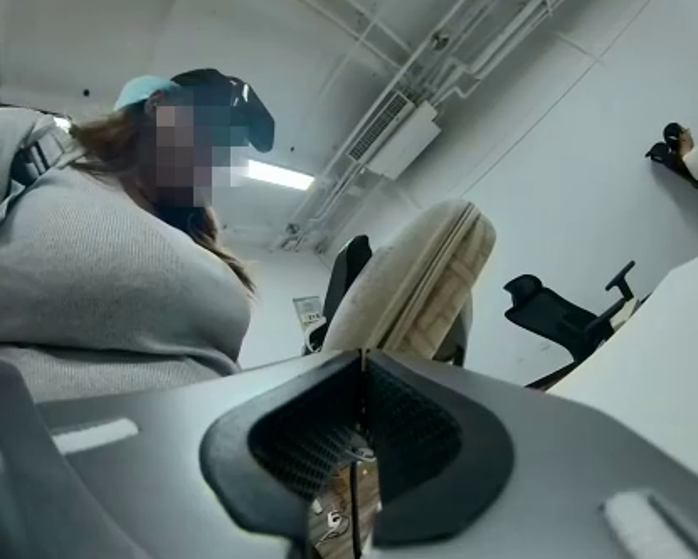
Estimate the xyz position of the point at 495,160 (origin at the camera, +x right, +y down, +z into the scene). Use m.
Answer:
(1.446, -1.121, 2.077)

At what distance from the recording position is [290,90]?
1926mm

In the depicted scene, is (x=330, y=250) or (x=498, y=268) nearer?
(x=498, y=268)

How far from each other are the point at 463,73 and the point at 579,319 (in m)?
2.285

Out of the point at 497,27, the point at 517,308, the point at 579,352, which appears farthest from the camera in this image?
the point at 497,27

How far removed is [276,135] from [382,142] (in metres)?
1.111

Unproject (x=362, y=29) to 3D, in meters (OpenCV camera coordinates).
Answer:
(0.088, -2.215, 1.603)

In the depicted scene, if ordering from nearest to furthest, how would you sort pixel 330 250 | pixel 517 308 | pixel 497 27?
1. pixel 517 308
2. pixel 497 27
3. pixel 330 250

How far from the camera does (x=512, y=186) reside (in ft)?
6.563

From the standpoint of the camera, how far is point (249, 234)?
312.1cm

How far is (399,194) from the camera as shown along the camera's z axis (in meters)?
2.951

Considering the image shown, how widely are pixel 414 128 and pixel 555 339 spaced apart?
215.8 cm

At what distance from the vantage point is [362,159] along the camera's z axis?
2397mm

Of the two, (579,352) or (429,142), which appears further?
(429,142)

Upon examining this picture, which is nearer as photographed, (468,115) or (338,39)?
(338,39)

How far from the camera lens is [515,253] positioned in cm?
206.1

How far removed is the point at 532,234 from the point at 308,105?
2479mm

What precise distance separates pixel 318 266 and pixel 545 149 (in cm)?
320.9

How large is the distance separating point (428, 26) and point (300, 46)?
1.430m

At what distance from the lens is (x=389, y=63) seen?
70.21 inches

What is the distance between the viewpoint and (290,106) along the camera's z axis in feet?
6.827

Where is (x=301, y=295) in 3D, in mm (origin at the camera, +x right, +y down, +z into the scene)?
(-623, 218, 3399)

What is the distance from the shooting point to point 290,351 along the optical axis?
293.8 centimetres
